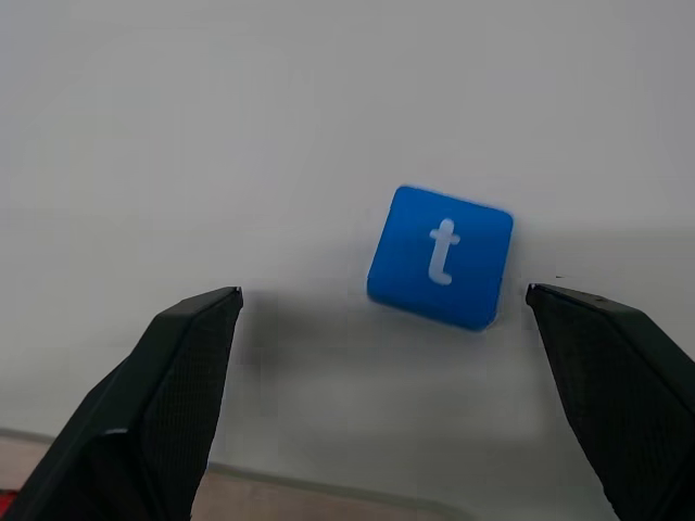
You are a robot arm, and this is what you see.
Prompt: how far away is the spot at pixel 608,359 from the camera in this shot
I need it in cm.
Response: About 7.2 cm

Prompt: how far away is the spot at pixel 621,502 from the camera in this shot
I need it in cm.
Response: About 6.8 cm

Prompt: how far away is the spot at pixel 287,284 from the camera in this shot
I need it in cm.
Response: About 11.1 cm

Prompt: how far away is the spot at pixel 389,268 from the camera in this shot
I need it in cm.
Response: About 10.3 cm

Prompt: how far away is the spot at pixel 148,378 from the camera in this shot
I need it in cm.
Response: About 6.3 cm

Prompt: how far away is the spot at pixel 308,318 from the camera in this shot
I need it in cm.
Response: About 10.8 cm

